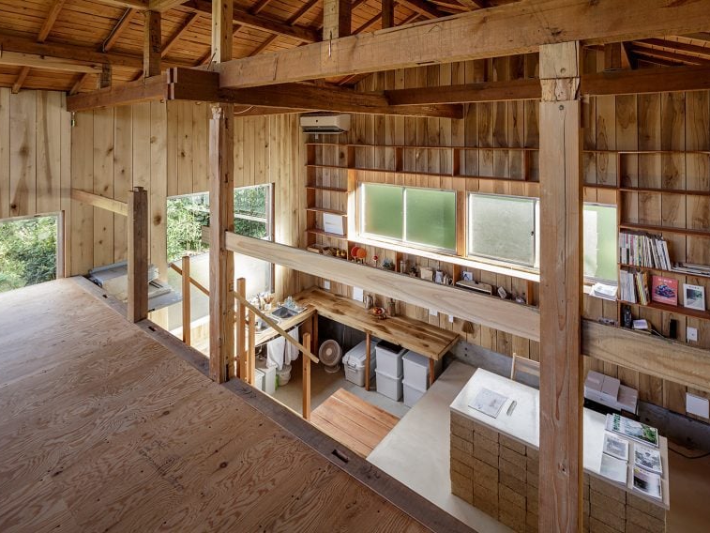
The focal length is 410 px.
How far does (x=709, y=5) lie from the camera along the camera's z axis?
1.02 metres

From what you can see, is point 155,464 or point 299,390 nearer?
point 155,464

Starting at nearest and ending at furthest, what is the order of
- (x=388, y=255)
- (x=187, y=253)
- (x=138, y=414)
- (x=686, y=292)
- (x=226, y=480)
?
(x=226, y=480)
(x=138, y=414)
(x=686, y=292)
(x=187, y=253)
(x=388, y=255)

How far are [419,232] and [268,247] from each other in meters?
4.61

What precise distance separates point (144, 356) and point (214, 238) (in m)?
1.02

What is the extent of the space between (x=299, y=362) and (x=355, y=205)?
3.08m

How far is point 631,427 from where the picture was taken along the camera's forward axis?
10.7ft

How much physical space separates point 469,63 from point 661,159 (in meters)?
2.73

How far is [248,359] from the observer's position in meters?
4.20

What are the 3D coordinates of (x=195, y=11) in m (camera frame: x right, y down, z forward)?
(-1.41, -2.25, 3.66)

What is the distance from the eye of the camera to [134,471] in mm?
1909

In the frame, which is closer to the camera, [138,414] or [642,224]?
[138,414]

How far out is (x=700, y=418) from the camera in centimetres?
460

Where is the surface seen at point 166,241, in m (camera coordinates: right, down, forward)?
(-2.46, -0.32, 5.41)

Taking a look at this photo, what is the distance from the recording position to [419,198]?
6.57 meters

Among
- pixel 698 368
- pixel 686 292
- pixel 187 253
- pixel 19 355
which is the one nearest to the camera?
pixel 698 368

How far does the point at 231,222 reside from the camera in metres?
2.63

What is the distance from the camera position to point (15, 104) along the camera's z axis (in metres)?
4.02

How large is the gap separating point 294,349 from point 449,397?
115 inches

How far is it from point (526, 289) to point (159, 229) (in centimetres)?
485

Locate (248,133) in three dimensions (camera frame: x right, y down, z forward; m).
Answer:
(-1.63, -2.02, 6.32)

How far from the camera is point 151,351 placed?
2956 millimetres
